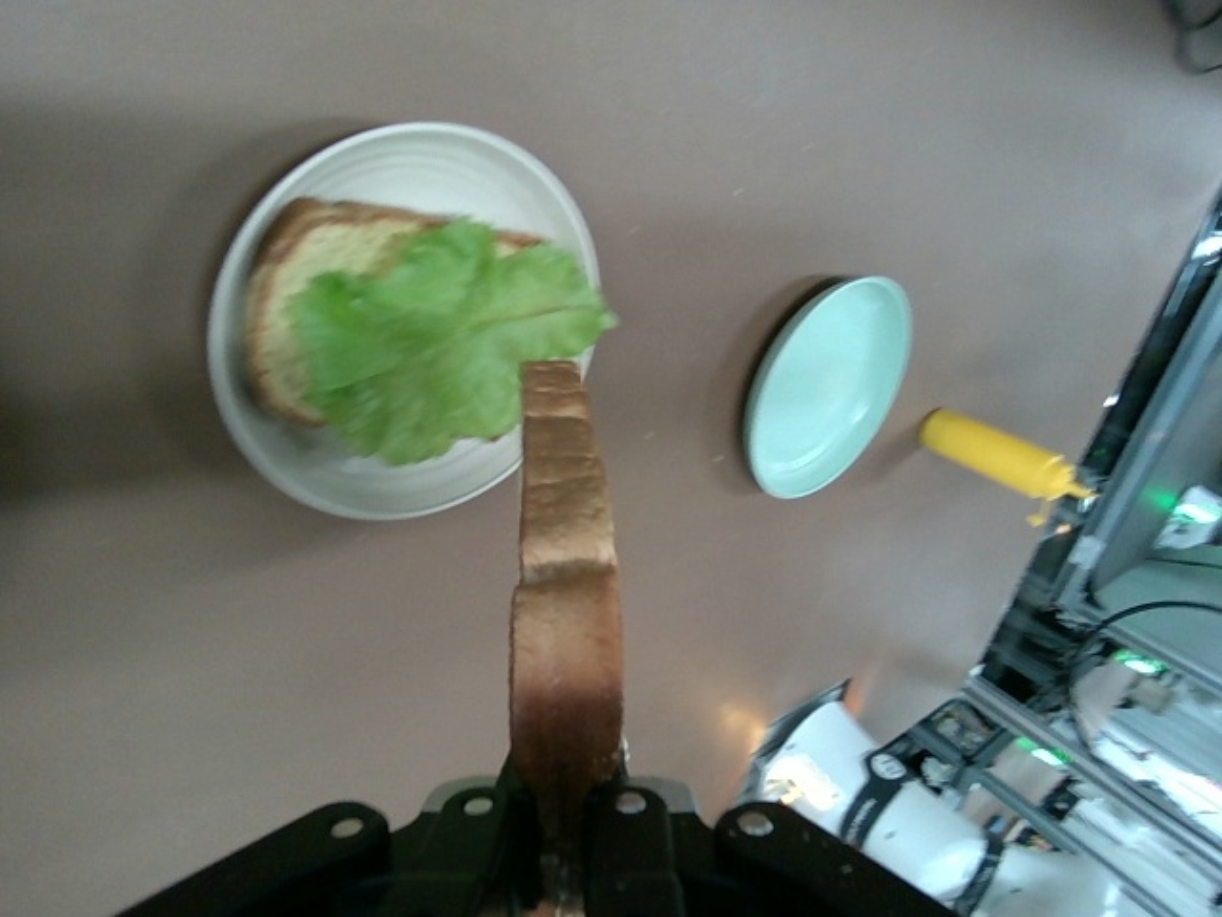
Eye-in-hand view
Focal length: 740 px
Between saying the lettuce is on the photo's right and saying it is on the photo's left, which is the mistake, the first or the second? The first.
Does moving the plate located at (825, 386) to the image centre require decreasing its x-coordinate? Yes.
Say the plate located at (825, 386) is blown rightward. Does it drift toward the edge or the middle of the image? The edge.
